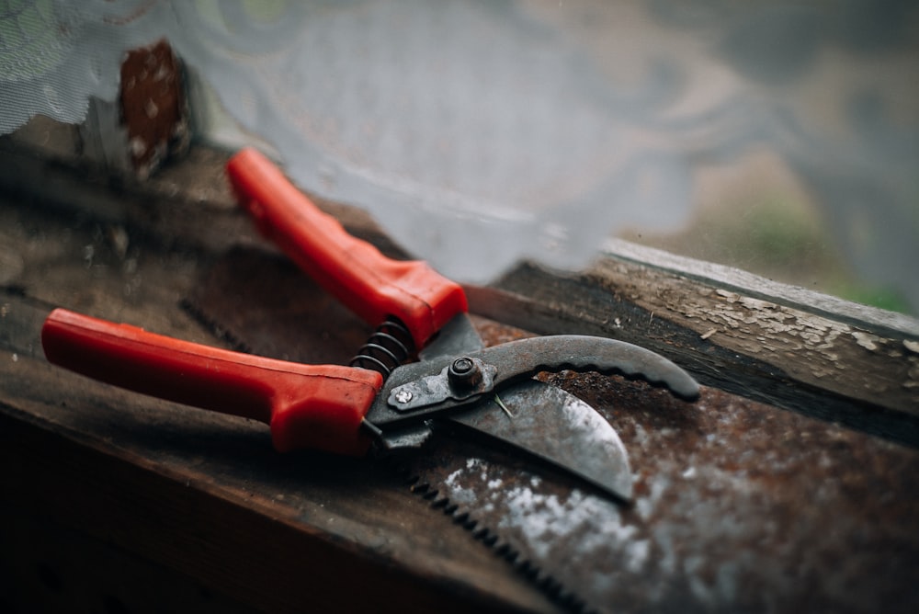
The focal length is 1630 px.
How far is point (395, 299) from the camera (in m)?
0.471
